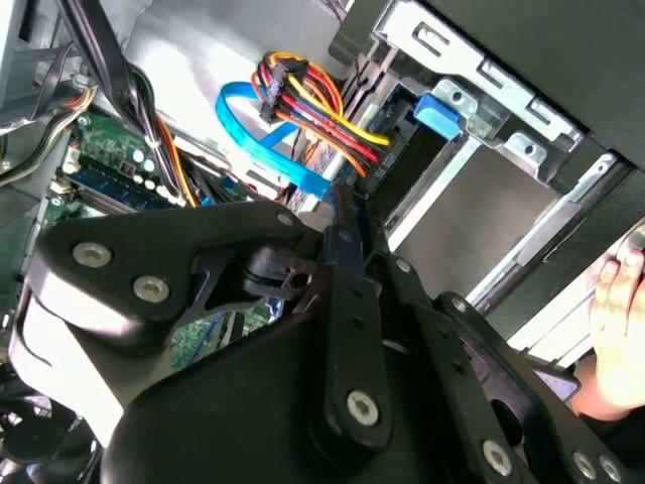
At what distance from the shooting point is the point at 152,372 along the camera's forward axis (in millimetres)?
70

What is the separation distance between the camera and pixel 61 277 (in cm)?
6.8

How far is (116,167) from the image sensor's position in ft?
0.97

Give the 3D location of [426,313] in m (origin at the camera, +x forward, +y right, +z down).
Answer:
(0.102, 0.027, 0.019)

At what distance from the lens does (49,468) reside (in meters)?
0.29

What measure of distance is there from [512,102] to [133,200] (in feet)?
0.83

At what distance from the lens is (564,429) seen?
0.09 metres

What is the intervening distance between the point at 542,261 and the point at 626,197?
0.117 ft

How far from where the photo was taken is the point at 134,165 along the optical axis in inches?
11.41

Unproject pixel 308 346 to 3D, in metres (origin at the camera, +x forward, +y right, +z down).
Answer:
(0.084, -0.003, 0.023)

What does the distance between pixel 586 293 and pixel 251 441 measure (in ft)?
1.37

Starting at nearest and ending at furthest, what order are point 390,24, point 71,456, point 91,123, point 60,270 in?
point 60,270 < point 390,24 < point 91,123 < point 71,456

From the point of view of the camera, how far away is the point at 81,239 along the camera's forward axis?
0.08 meters

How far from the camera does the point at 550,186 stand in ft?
0.48

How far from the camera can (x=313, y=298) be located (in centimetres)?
9.9

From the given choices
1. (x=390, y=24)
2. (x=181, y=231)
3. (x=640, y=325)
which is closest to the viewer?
(x=181, y=231)

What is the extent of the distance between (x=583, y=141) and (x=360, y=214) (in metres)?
0.08

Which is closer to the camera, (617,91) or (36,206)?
(617,91)

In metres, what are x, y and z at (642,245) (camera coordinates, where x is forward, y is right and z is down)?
(0.343, 0.279, 0.006)

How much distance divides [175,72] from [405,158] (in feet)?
0.67

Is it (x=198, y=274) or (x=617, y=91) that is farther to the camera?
(x=617, y=91)

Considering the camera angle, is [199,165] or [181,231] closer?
[181,231]

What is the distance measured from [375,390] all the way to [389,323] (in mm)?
40
